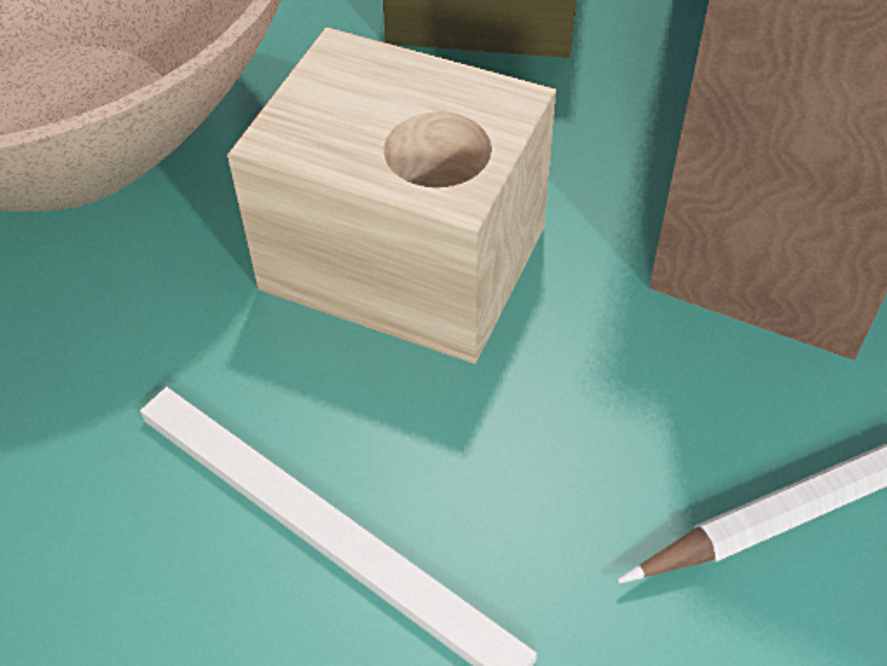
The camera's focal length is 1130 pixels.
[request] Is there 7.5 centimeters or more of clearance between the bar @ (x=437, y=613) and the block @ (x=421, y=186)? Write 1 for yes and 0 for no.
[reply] 0
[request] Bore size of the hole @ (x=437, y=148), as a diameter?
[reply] about 2.7 centimeters
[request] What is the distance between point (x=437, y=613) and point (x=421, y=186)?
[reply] about 10.0 centimeters
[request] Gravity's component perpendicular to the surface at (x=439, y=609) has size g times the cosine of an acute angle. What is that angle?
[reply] about 0 deg
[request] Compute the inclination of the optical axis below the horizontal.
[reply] about 53 deg
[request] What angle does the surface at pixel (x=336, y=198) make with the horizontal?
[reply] about 89 deg
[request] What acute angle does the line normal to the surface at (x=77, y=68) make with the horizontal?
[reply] about 90 deg
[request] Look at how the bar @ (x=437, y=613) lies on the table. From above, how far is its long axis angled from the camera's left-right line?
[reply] about 38 deg
